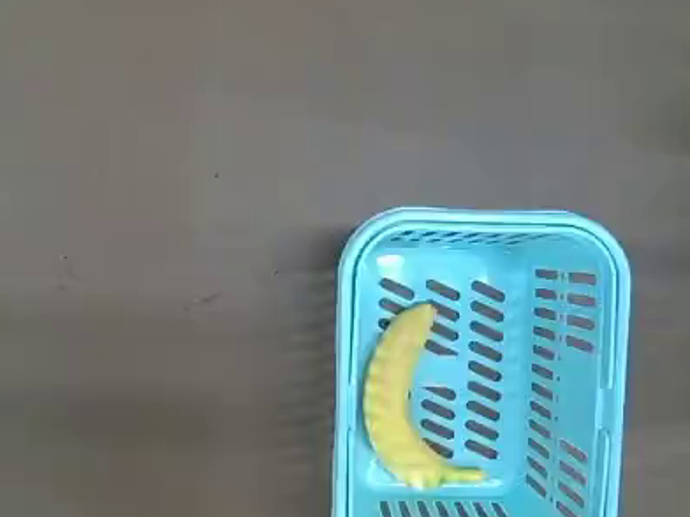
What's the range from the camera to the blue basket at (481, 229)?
Maybe 18.7 in.
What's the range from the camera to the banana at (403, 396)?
Maybe 23.9 in.
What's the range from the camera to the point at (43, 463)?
Maybe 23.7 in.
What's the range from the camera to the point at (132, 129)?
Maybe 23.7 in.
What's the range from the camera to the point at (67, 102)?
Maybe 23.6 in.
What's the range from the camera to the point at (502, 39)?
Maybe 24.5 in.
